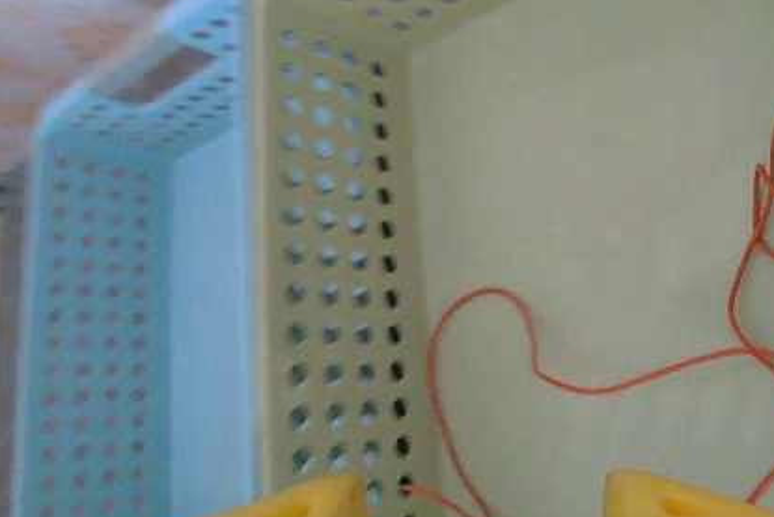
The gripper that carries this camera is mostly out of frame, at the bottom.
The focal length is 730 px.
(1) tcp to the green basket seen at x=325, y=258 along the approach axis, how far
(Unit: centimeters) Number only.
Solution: 18.8
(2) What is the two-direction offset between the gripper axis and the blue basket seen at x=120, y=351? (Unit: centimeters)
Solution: 20.9 left; 17.5 down
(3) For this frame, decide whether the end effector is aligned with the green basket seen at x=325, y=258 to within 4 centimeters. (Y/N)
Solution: N
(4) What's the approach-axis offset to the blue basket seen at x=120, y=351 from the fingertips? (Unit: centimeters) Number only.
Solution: 27.9
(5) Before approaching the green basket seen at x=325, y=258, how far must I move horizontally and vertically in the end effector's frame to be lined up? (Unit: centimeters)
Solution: 6.2 left; 6.5 down
